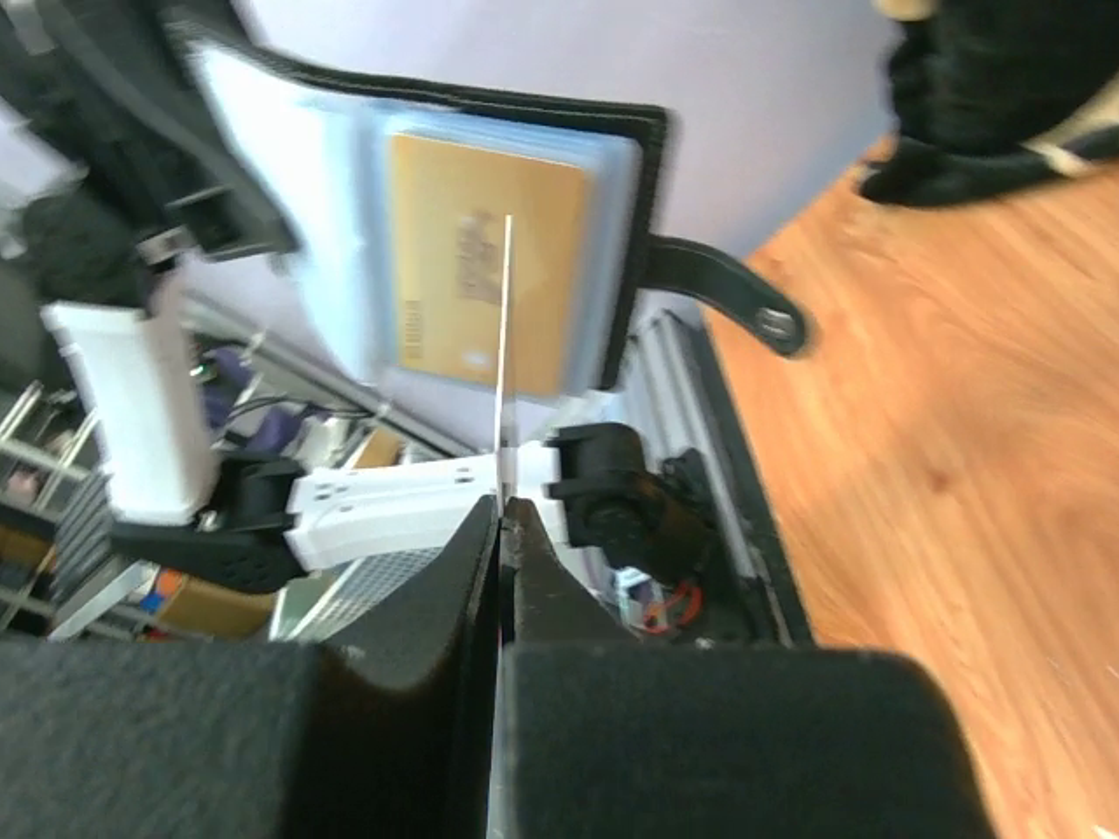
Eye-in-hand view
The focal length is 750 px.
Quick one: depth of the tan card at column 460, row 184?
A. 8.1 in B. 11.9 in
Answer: A
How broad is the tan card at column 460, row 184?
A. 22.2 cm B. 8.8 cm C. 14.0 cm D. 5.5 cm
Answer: D
